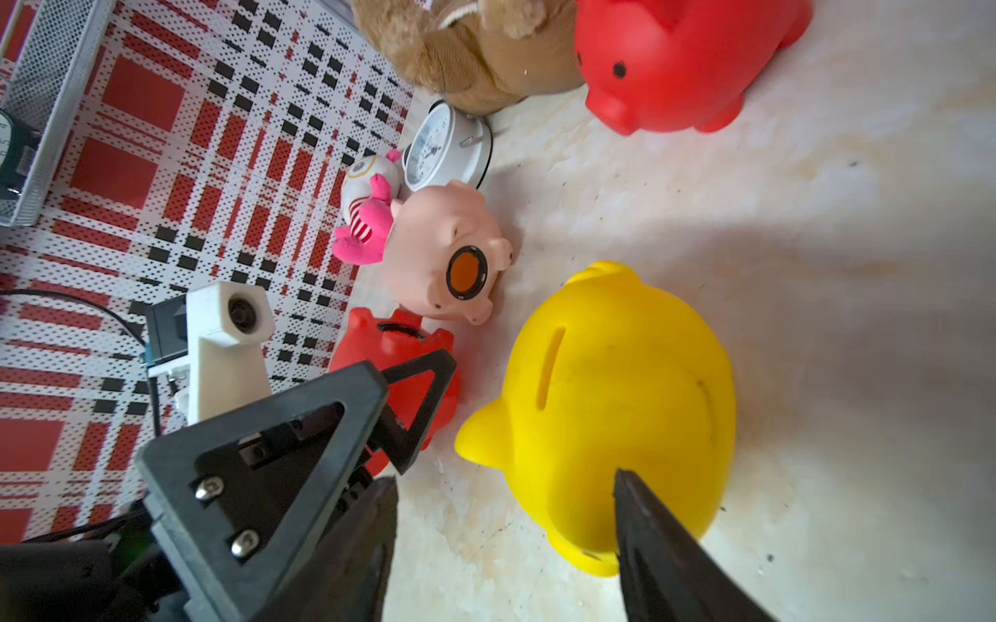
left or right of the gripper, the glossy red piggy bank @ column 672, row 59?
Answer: Right.
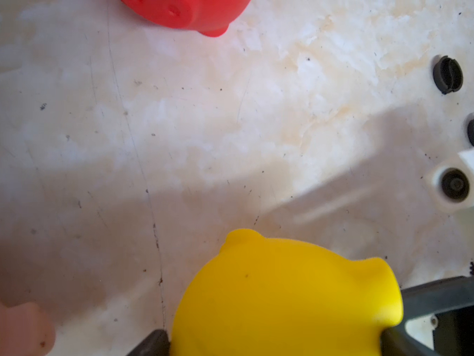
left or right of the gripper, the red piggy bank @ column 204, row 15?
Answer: Left.
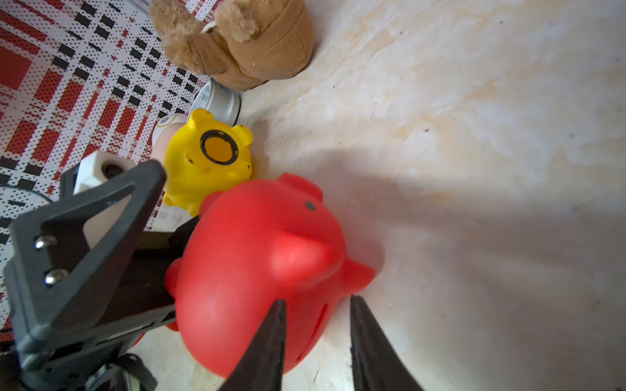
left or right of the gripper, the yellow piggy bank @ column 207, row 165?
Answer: Left.
